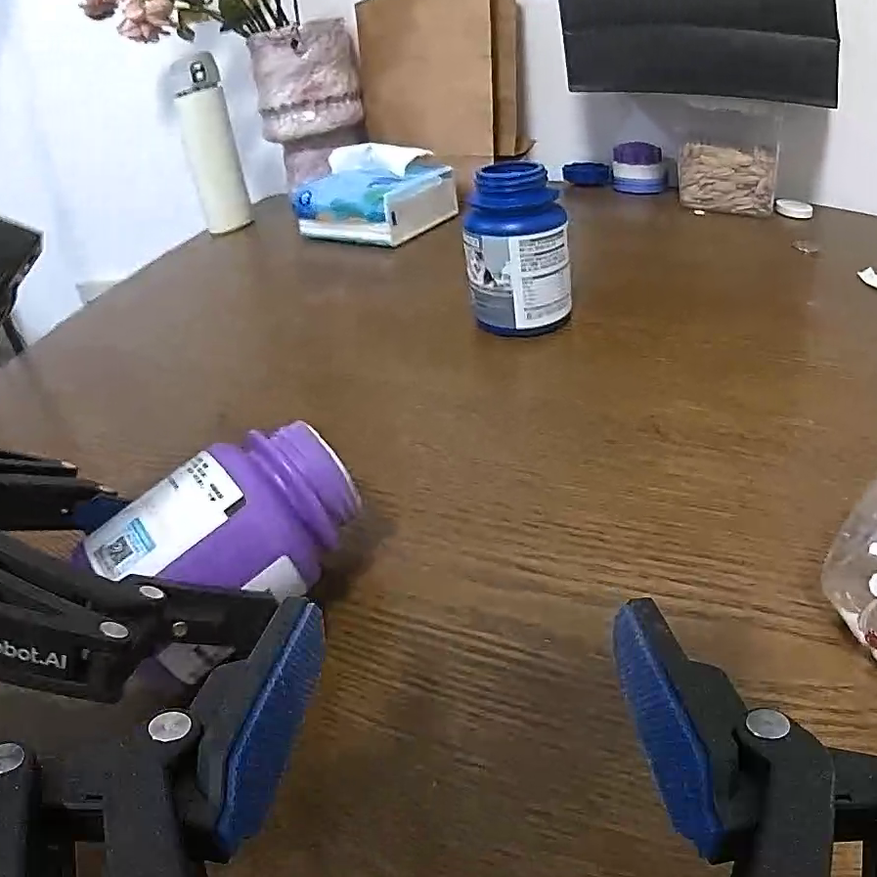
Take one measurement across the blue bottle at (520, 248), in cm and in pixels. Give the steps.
Real size ≈ 5.9 cm
Edge pixels: (465, 252), (567, 245)
Apparent size = sqrt((567 - 465)^2 + (252 - 245)^2) = 102 px
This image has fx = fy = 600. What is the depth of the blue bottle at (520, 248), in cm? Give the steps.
Distance from the camera = focal length * real size / apparent size = 600 * 5.9 / 102 = 34.7 cm
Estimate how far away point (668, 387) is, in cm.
30.3
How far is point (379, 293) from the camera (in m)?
0.44
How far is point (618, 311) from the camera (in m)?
0.38
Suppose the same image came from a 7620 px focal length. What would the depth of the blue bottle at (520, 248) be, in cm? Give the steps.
Distance from the camera = focal length * real size / apparent size = 7620 * 5.9 / 102 = 440.8 cm
